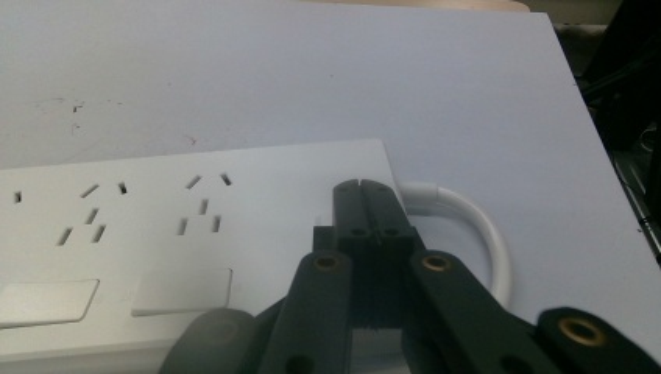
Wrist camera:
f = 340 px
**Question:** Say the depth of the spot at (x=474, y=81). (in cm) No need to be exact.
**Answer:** 23 cm

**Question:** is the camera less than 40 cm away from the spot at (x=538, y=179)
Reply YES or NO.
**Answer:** YES

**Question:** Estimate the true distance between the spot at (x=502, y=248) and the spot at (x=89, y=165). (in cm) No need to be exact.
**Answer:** 18 cm

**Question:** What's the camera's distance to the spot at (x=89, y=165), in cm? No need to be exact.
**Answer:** 15 cm

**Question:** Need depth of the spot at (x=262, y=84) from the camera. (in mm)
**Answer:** 245 mm

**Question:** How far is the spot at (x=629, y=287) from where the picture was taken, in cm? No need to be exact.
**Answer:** 13 cm

